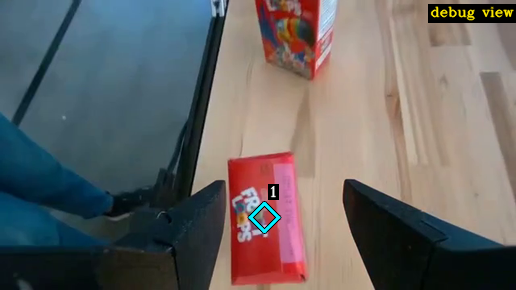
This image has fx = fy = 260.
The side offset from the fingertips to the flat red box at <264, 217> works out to nine millimetres to the left.
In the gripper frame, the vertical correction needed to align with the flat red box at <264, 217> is thirty-two millimetres down.
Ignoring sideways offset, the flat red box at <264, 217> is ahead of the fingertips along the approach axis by twenty-five millimetres.
